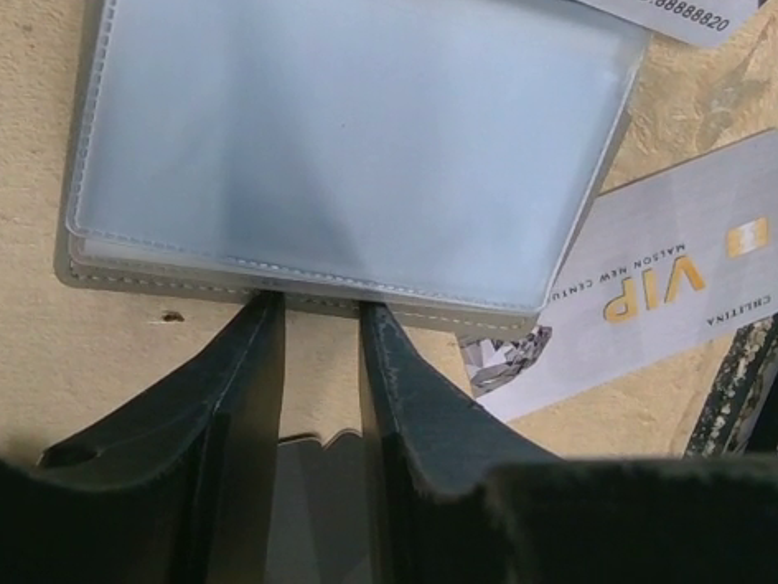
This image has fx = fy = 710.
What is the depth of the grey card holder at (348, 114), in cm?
12.6
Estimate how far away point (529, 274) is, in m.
0.143
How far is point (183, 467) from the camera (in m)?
0.064
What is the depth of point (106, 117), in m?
0.114
